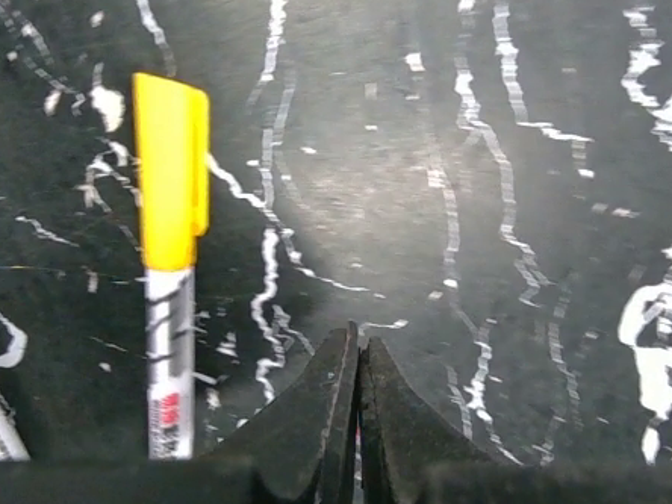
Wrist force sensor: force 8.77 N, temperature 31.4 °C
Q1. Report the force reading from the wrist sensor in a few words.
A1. 8.77 N

Q2. distance from camera to point 442,26? Answer in inches. No need to be exact. Digits only.
A2. 6

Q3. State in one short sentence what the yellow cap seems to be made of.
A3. It seems to be made of plastic.

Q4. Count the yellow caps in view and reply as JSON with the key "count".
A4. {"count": 1}

Q5. Which is closer: point 423,429, point 205,191?
A5. point 423,429

Q6. What is the distance between the camera and the table located at 645,120? Answer in inches. No need to be exact. Digits only.
A6. 7

Q7. Point 103,383 — depth? Answer in inches. No need to be exact. Digits only.
A7. 6

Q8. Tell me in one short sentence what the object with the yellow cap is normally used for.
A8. It is normally used for writing or marking.

